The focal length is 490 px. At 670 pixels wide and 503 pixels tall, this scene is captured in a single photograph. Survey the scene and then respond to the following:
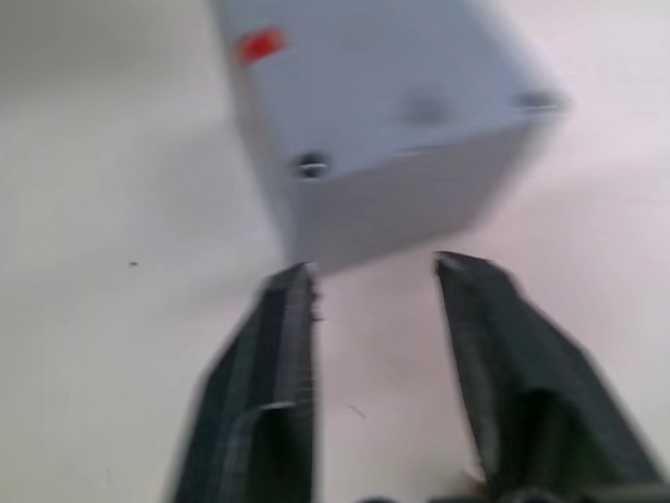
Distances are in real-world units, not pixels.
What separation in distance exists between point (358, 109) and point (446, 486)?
9.1 cm

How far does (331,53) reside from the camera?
0.412 ft

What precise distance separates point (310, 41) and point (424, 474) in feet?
0.36

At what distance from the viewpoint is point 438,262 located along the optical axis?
0.11 meters

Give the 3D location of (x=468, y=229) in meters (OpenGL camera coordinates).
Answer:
(0.045, 0.008, -0.164)

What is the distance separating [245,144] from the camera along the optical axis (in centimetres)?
17.7

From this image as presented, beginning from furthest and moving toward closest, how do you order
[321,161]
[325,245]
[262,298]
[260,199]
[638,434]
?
[260,199] > [325,245] > [321,161] > [262,298] > [638,434]

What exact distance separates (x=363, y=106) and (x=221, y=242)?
6.8 centimetres

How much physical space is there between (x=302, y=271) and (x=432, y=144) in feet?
0.14

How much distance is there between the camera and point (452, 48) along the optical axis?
13.0 cm

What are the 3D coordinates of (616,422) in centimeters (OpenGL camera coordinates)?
(3.7, -2.2, -6.3)

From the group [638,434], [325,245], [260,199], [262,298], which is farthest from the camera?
[260,199]

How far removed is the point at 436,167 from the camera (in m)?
0.13

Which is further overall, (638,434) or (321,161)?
(321,161)

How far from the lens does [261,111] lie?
0.12 metres

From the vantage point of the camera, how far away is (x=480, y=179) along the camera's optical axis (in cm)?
14.0

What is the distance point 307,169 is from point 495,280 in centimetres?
4.8

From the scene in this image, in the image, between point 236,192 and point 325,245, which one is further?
point 236,192

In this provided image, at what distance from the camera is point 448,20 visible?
13.5 cm

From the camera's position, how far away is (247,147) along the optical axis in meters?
0.18

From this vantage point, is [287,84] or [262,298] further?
[287,84]

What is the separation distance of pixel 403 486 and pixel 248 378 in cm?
6.2

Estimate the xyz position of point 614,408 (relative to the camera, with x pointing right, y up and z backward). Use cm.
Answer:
(3.7, -2.1, -6.5)
